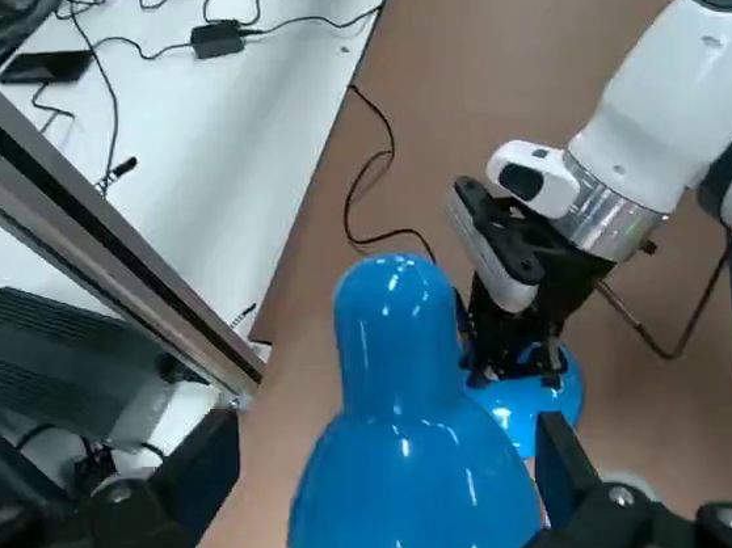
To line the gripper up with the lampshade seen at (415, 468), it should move 1 cm to the right and 3 cm down.
